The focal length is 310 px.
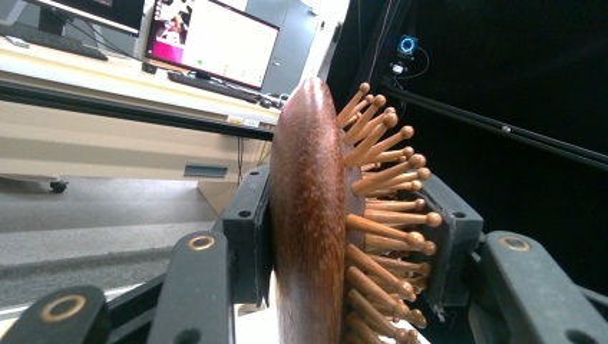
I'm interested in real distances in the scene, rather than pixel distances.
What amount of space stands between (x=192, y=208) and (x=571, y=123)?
179.2cm

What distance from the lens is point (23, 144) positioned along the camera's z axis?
1.059 m

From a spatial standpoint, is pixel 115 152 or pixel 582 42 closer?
pixel 582 42

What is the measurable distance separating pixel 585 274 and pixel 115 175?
67.19 inches

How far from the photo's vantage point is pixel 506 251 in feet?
0.220

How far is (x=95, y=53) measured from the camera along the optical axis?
1.250m

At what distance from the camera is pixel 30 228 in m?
1.283

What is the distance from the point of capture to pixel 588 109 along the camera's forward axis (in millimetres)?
936

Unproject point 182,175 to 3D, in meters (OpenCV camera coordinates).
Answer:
(-0.572, 0.017, 1.457)

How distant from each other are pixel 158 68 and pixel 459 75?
1351mm

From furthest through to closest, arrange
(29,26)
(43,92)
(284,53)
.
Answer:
1. (284,53)
2. (29,26)
3. (43,92)

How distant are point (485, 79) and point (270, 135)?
0.839 m

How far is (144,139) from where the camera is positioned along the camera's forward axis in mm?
1275

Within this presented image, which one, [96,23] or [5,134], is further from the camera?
[96,23]

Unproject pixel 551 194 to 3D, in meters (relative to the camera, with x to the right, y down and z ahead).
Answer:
(0.798, 0.072, 0.998)

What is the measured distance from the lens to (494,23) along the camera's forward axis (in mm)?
1132

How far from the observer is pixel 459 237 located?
0.079 m
